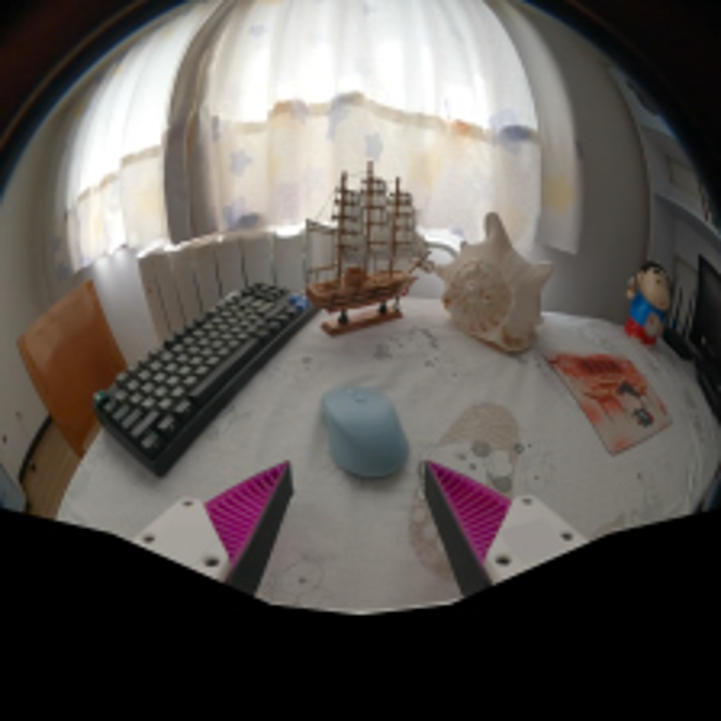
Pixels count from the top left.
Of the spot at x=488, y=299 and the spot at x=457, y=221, the spot at x=457, y=221 is higher.
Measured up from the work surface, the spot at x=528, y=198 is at 23.9 centimeters.
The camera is 19.2 centimeters above the work surface.
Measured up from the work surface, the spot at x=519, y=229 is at 16.0 centimeters.
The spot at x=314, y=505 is 0.0 centimeters above the work surface.
